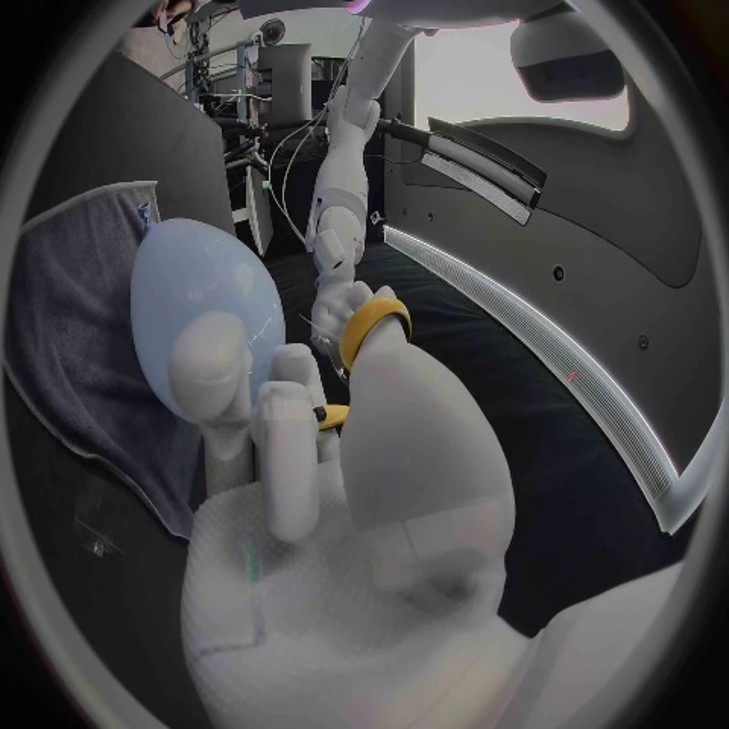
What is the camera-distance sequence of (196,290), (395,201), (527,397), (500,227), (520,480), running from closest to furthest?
(196,290) → (520,480) → (527,397) → (500,227) → (395,201)

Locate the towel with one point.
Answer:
[69, 290]

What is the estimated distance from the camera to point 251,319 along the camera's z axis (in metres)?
0.174

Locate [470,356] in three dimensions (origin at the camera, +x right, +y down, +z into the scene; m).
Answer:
(0.699, -0.037, 1.171)

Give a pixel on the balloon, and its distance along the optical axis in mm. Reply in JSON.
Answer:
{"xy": [198, 296], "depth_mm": 135}

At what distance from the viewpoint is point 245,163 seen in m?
1.124

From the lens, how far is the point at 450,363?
1.116 m

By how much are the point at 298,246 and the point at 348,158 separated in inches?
93.97

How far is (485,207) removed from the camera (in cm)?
123.8

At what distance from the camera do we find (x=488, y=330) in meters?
1.360

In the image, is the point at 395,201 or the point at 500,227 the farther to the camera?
the point at 395,201

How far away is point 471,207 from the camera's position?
1.355 m

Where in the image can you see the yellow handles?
[369, 325]

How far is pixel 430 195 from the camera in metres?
1.736

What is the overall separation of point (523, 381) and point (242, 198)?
292.8cm

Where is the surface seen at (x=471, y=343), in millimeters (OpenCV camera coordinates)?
(759, -105, 1248)

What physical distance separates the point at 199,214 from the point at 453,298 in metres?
1.809

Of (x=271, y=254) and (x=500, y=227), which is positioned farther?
(x=271, y=254)

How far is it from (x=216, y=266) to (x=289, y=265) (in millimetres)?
2246

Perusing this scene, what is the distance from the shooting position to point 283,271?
2.001m
